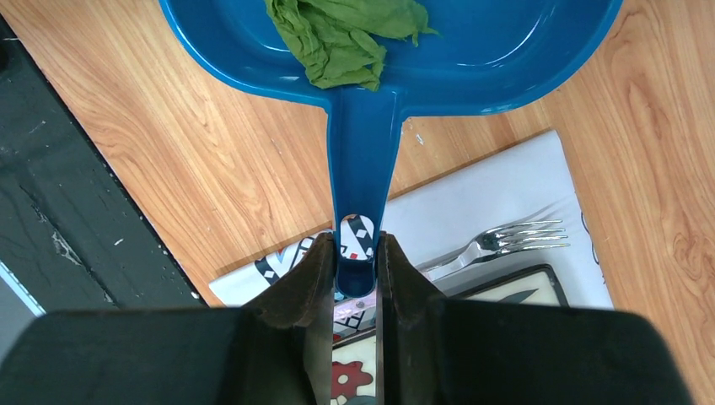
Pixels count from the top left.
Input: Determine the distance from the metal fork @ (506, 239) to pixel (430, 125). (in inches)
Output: 4.1 inches
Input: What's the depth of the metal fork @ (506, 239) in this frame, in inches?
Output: 10.7 inches
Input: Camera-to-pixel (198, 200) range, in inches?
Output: 10.8 inches
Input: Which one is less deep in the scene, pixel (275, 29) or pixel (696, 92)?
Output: Pixel (275, 29)
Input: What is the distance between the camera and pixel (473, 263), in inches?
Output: 10.9 inches
